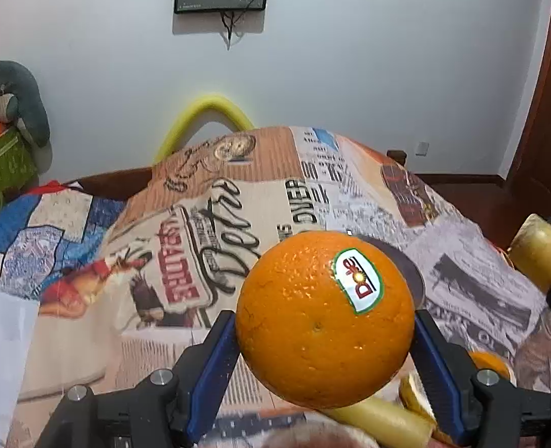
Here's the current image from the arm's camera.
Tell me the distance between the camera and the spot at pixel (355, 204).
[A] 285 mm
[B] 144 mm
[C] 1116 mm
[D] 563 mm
[D] 563 mm
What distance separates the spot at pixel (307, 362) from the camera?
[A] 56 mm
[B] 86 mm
[B] 86 mm
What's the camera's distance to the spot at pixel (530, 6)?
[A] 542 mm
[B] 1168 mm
[B] 1168 mm
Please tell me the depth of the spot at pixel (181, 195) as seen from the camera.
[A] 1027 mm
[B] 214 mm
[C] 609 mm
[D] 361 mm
[C] 609 mm
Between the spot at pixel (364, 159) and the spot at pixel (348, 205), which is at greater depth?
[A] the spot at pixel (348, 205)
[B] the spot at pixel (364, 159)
[B] the spot at pixel (364, 159)
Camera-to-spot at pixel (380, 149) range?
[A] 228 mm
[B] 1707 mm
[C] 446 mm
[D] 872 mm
[B] 1707 mm
